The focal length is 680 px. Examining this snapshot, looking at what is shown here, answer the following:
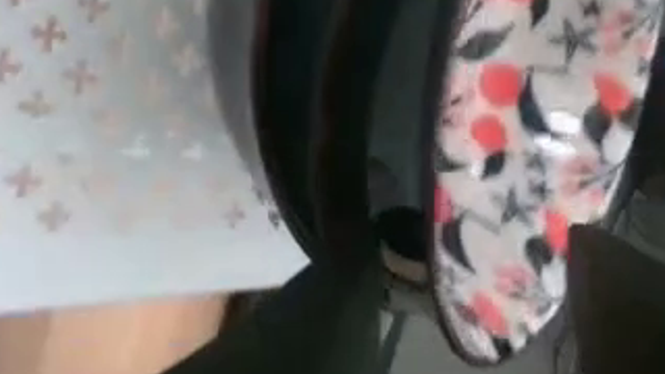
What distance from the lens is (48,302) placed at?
7.12 inches

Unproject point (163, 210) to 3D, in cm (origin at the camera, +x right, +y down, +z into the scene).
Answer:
(-4.7, 0.6, 19.7)

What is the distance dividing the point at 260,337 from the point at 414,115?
0.148 feet

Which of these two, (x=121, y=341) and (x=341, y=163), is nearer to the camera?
(x=341, y=163)

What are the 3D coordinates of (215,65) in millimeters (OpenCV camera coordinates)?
(-33, -35, 194)

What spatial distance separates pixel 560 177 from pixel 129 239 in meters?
0.121

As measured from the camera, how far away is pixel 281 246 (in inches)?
9.02

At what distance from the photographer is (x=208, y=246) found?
210 millimetres

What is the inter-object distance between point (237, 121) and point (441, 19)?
0.117 m

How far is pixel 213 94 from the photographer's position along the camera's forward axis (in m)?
0.196

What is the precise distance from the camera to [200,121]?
0.644 ft

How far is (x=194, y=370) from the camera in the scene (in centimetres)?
6.4

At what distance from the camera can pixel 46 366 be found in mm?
351

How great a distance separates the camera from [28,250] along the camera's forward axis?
0.174 metres
